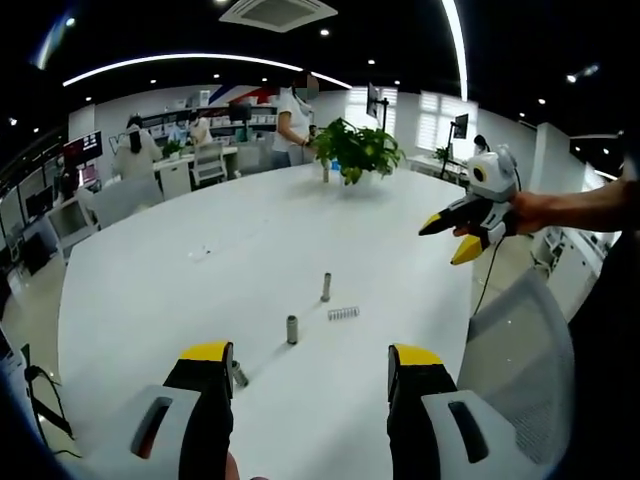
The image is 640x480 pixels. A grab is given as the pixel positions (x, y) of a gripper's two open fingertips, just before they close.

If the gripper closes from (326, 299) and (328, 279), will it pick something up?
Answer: Yes

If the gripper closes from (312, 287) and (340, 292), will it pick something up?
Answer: Yes

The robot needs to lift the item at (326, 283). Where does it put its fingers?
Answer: [[314, 288], [338, 289]]

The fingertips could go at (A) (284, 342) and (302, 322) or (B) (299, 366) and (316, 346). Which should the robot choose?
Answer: A

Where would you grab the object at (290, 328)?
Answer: [[283, 339], [300, 323]]

